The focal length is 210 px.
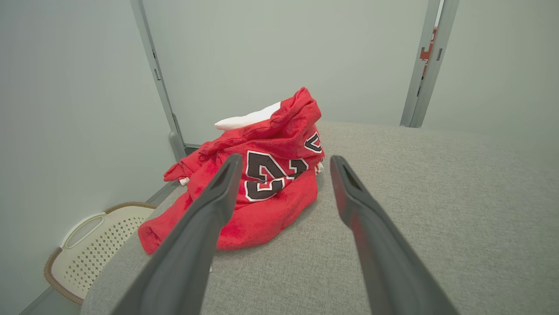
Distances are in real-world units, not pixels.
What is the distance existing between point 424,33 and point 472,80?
21.1 cm

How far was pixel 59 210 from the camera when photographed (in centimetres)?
45.7

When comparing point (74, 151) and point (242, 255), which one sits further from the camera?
point (74, 151)

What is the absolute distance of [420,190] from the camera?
0.28 meters

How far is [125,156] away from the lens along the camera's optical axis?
1.950 feet

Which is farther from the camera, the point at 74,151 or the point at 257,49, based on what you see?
the point at 257,49

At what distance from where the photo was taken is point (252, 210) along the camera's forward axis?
0.24 metres

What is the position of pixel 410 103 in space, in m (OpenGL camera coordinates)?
(0.442, 0.163, -0.711)

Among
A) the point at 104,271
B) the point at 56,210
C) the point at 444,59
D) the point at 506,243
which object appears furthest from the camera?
the point at 444,59

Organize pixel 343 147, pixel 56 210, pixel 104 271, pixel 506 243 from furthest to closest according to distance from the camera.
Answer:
pixel 56 210, pixel 343 147, pixel 104 271, pixel 506 243

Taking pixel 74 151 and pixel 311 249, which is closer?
pixel 311 249

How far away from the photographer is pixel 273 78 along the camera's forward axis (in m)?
0.78

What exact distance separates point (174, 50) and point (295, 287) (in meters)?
0.92

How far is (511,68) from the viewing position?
58.8 cm

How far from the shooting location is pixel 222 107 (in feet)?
2.93

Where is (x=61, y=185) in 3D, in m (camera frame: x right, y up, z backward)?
(-0.491, -0.077, -0.458)

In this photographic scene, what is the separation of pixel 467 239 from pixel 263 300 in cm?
21.7

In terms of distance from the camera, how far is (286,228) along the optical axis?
24.3cm

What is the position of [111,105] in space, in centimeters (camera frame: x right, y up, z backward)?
(-44.0, 12.0, -54.5)

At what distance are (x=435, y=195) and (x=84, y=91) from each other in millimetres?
721

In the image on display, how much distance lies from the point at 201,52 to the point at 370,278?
90.1 centimetres

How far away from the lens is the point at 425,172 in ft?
1.00

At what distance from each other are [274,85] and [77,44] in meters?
0.55
